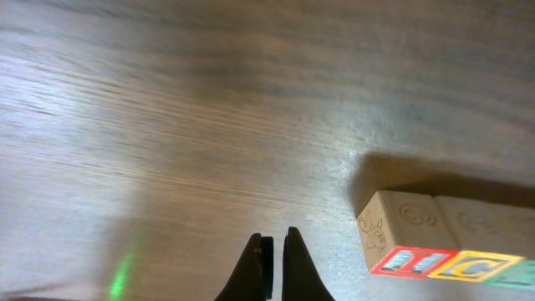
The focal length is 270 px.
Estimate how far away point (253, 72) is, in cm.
9.2
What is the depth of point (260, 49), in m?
0.087
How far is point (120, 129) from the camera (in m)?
0.111
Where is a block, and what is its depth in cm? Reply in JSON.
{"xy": [410, 245], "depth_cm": 11.3}
